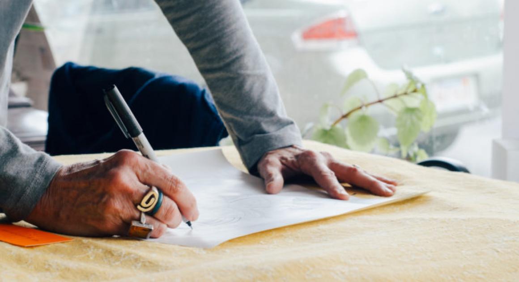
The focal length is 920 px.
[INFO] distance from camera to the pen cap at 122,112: 33.6 inches.
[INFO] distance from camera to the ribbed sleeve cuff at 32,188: 32.1 inches.
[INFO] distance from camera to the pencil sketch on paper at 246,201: 36.2 inches.
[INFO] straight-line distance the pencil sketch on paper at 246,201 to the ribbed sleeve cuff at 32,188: 8.5 inches.
